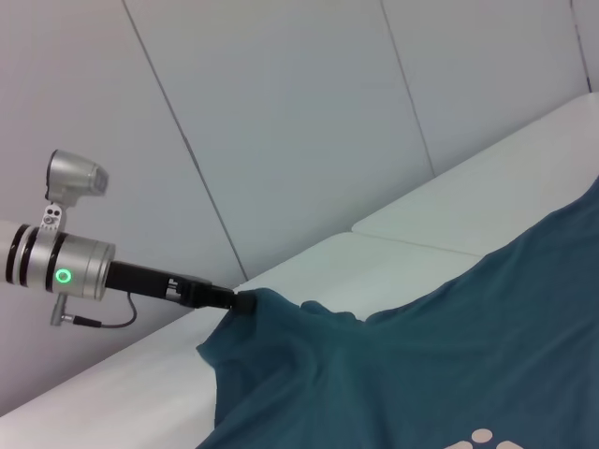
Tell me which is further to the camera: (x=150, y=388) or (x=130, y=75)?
(x=130, y=75)

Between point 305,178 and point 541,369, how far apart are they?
1.822ft

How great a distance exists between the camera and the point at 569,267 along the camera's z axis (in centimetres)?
53.2

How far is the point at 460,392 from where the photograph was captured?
0.42 metres

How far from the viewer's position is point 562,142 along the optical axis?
0.89 metres

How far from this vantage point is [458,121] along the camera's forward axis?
1012mm

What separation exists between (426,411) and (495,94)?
30.24 inches

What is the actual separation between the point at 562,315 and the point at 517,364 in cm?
7.2

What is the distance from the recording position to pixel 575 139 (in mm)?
880

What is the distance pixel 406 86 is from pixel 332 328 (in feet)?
1.79

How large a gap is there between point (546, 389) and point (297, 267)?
1.532ft

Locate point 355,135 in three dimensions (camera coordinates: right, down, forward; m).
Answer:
(0.083, -0.151, 0.933)

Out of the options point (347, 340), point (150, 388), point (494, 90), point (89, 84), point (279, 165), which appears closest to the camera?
point (347, 340)

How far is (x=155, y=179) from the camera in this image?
81.2cm

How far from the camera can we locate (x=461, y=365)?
449 mm

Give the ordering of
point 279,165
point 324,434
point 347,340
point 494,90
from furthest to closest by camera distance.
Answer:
1. point 494,90
2. point 279,165
3. point 347,340
4. point 324,434

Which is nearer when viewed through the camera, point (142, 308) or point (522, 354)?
point (522, 354)

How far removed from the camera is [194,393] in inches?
23.21

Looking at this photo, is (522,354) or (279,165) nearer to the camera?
(522,354)

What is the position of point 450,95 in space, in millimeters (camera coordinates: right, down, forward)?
(255, -229, 995)

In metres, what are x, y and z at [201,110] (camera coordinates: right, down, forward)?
(-0.149, -0.169, 0.825)

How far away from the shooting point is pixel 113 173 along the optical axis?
2.571 ft

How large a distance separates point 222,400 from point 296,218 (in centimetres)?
41.9
